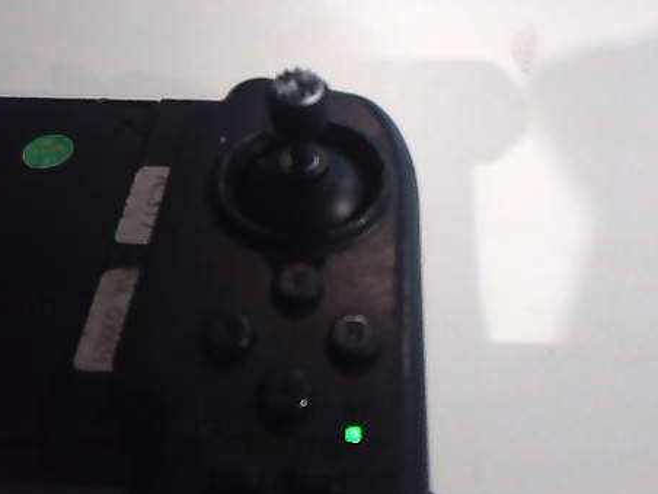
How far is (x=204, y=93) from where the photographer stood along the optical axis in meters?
0.178

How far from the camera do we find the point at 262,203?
0.331ft

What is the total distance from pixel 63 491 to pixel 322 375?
0.070 meters

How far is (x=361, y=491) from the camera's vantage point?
0.247ft

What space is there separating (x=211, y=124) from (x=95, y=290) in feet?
0.113

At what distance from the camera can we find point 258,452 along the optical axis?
3.11 inches

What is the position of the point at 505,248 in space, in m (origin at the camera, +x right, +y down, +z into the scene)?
(0.041, 0.000, 0.153)

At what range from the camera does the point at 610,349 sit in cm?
14.0

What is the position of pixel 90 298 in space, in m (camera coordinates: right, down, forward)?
(-0.038, 0.008, 0.108)

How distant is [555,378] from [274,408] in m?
0.078

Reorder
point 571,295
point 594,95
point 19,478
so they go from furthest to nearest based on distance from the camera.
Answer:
1. point 594,95
2. point 571,295
3. point 19,478

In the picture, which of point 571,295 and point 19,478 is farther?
point 571,295

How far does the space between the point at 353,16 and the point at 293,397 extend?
0.142 m

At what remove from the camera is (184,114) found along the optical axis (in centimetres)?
13.6

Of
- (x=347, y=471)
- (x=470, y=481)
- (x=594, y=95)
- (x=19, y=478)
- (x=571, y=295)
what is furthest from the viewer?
(x=594, y=95)

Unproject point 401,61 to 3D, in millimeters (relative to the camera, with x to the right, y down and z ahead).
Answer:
(20, -52, 184)

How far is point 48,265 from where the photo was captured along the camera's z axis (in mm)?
113

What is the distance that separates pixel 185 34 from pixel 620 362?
5.62 inches

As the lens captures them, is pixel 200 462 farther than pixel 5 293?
No

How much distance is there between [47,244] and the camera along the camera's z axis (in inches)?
4.57

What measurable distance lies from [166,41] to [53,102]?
5.7cm

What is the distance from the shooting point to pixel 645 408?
0.437 feet

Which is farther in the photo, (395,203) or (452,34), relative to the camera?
(452,34)
